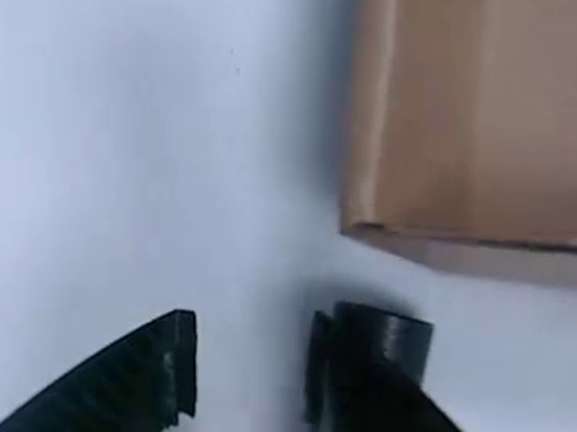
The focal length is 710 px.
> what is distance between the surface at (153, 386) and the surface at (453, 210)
5.8 cm
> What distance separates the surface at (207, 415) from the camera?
14.6 cm
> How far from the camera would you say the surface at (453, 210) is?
12.3 cm
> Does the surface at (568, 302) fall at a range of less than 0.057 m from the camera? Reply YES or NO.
NO
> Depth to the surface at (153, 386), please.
11.8 cm
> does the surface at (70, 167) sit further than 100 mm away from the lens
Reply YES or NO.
YES
